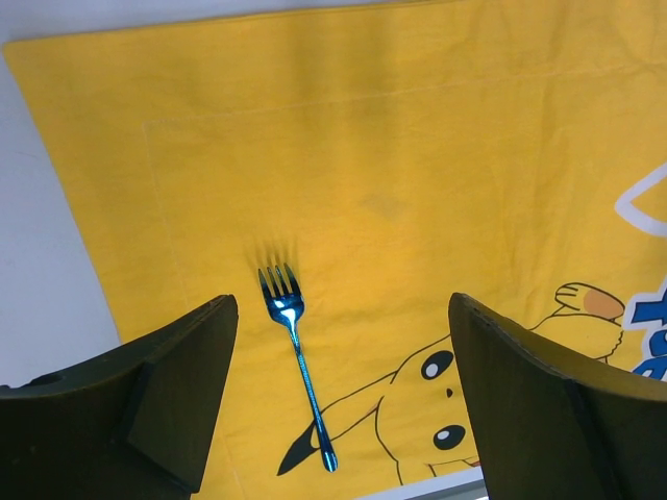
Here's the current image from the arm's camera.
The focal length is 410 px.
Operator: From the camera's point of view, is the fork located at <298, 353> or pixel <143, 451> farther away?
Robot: the fork located at <298, 353>
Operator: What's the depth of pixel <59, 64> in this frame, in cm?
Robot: about 18.6 cm
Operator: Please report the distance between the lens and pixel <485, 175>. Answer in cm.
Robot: about 25.5 cm
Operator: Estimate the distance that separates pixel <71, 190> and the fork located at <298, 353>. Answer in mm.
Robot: about 169 mm
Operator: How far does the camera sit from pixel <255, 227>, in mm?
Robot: about 240 mm
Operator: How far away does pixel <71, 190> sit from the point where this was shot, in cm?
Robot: about 21.0 cm
